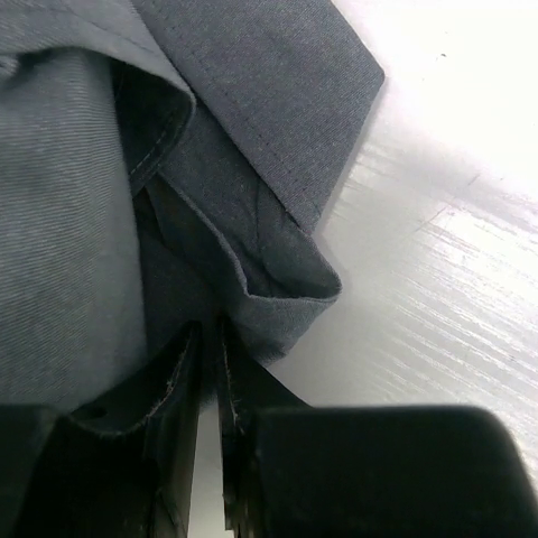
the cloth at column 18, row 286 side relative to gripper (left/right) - Left
